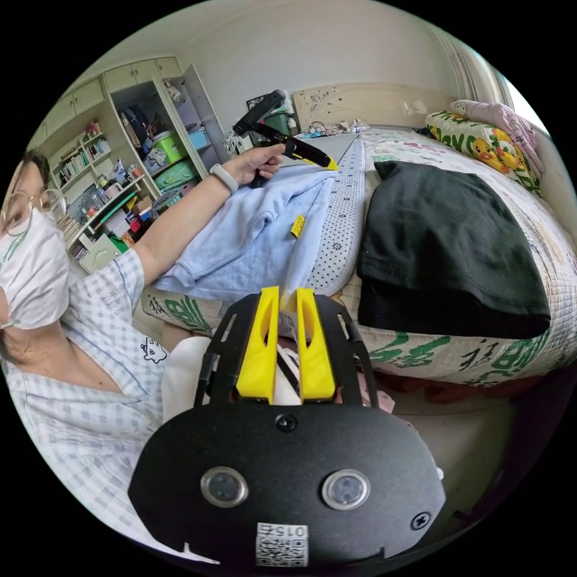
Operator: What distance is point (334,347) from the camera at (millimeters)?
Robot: In camera coordinates, point (334,347) has a depth of 76 millimeters.
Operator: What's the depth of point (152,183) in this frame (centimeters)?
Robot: In this image, the depth of point (152,183) is roughly 161 centimeters.
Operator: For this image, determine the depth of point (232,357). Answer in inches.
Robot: Seen from the camera, point (232,357) lies at a depth of 3 inches.
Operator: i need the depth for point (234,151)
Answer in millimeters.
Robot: Measured from the camera, point (234,151) is 1894 millimeters away.
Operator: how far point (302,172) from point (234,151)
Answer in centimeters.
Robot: Point (302,172) and point (234,151) are 247 centimeters apart.
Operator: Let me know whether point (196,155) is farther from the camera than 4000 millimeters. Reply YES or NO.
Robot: NO
